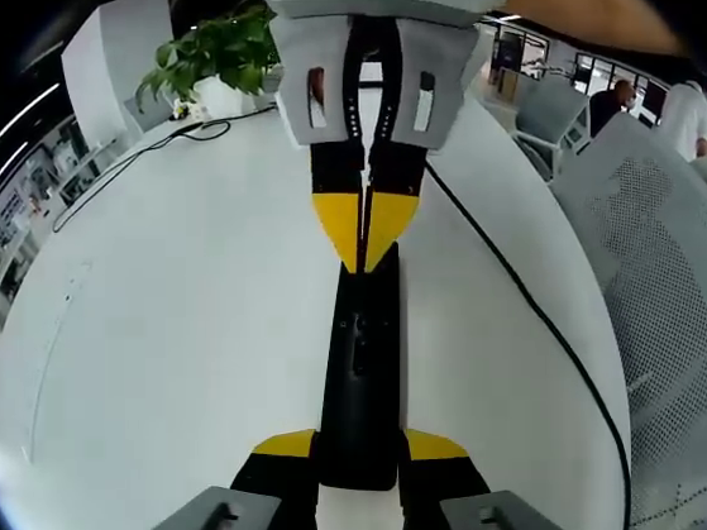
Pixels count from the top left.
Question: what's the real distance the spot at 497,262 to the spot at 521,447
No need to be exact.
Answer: The straight-line distance between the spot at 497,262 and the spot at 521,447 is 13 cm.

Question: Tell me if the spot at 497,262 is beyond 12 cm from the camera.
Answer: yes

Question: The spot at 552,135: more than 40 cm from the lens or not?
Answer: yes

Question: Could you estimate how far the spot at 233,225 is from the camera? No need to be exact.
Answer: The estimated depth of the spot at 233,225 from the camera is 23 cm.

